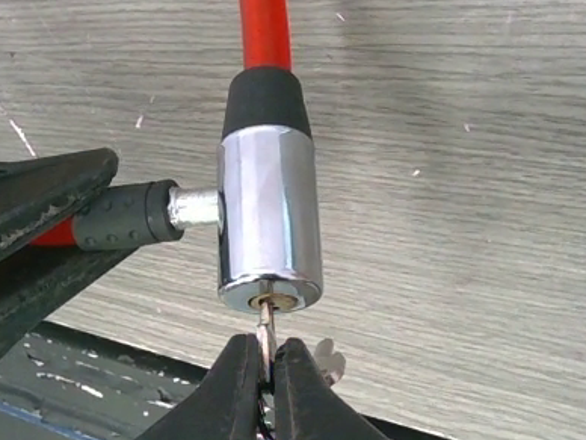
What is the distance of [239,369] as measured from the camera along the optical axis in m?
0.115

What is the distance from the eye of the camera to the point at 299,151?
0.155 m

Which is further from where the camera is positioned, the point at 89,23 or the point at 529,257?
the point at 89,23

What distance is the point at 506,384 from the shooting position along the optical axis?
23.9cm

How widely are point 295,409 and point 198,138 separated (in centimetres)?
18.9

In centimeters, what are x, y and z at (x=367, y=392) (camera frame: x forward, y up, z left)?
(26.8, -7.2, -3.1)

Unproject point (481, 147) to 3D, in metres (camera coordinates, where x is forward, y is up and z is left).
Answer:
(0.219, 0.023, -0.062)

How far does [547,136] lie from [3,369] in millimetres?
331

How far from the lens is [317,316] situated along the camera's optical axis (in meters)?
0.268

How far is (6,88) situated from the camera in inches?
12.32

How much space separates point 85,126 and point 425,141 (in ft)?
0.512

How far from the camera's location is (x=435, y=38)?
216mm

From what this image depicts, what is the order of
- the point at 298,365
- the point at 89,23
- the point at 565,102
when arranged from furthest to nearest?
the point at 89,23
the point at 565,102
the point at 298,365

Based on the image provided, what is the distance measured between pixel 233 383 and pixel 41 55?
0.781 ft

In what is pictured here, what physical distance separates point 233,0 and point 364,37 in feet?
0.173

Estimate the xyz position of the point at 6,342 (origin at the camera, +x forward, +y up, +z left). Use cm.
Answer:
(15.8, -3.0, 7.1)

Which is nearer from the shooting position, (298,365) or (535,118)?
(298,365)

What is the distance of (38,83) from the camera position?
0.302 m

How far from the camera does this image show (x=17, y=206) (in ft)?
0.507

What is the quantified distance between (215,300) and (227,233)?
0.484 ft

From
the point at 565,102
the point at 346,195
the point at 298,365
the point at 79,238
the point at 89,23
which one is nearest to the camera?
the point at 298,365

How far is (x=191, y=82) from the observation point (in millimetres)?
264

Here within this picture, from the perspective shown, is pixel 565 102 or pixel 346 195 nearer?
pixel 565 102
